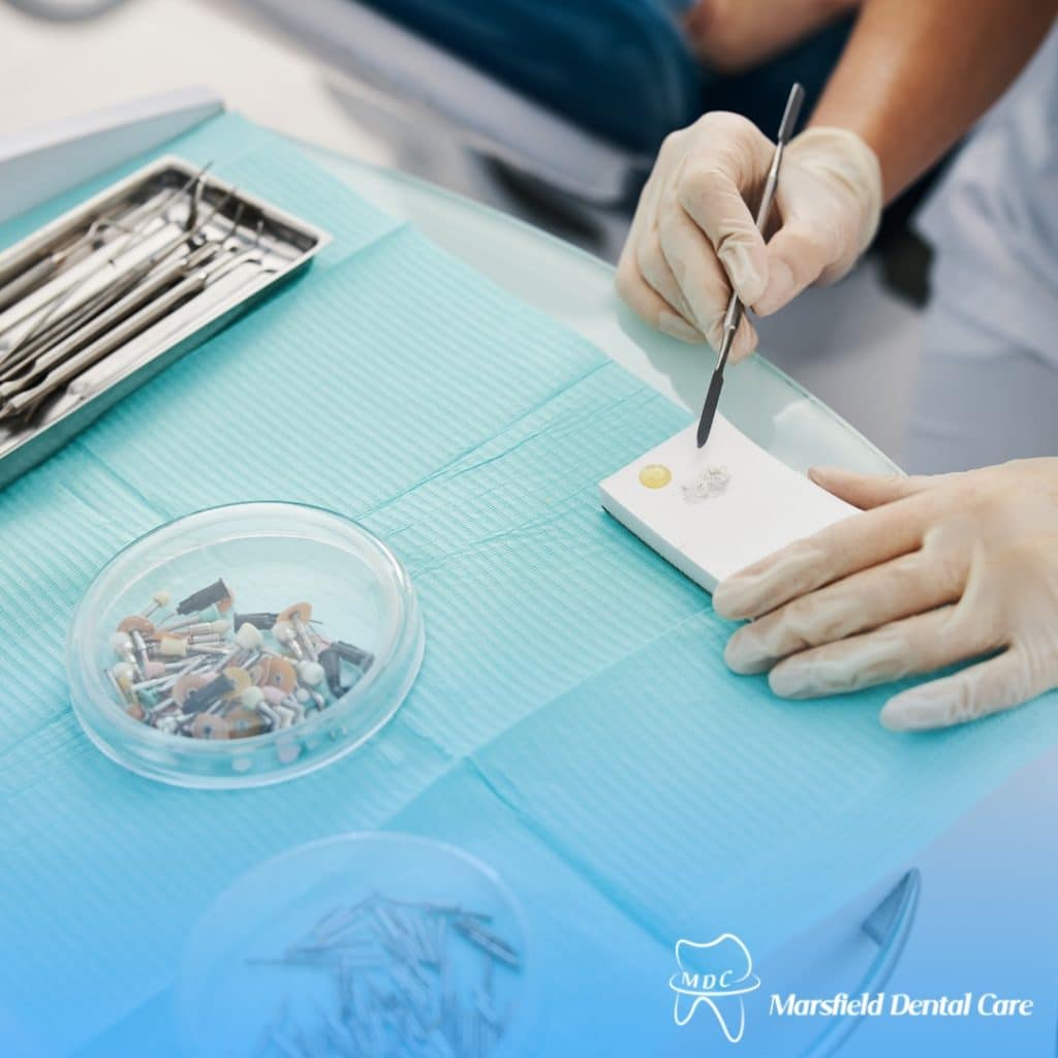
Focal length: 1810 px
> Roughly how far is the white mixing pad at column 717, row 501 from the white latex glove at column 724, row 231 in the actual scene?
~10.4 cm
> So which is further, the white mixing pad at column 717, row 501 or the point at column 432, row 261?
the point at column 432, row 261
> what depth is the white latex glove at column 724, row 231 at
~62.2 cm
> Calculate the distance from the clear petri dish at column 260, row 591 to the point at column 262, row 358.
~10.9 cm
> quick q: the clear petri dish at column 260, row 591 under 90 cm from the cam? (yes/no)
yes
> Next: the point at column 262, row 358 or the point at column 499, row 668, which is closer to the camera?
the point at column 499, row 668
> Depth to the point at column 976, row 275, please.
~79.4 cm
